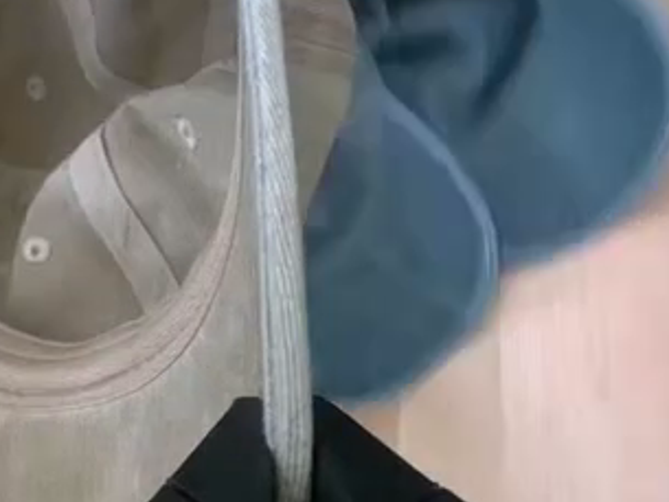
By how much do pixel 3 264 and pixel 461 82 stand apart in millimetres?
294

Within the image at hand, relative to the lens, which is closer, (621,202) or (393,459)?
(393,459)

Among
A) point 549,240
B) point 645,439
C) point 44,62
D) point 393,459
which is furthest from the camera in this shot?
point 549,240

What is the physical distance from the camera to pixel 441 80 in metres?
0.435

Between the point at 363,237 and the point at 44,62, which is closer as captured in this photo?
the point at 44,62

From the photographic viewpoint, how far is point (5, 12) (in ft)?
0.737

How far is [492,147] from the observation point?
413 mm

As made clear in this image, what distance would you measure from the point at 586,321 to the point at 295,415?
30.0cm

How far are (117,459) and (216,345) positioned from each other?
3.7cm

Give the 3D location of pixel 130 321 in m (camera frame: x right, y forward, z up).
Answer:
(-0.059, 0.199, -0.020)

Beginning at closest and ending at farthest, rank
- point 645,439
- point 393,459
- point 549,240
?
point 393,459
point 645,439
point 549,240

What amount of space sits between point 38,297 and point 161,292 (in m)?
0.041

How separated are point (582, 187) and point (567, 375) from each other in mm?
100

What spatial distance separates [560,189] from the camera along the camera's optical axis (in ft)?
1.288

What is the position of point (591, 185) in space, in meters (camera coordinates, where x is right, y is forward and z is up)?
(0.126, 0.389, 0.032)

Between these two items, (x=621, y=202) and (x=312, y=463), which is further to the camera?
(x=621, y=202)

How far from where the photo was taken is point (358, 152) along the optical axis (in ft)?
1.334

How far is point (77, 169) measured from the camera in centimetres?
21.8

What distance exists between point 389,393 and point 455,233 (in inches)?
3.52

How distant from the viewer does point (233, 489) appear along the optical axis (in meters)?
0.072

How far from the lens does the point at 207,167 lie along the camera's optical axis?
0.205m

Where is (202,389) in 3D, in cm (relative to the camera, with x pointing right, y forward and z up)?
(-3.0, 15.9, -3.2)

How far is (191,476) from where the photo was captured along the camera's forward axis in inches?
2.92
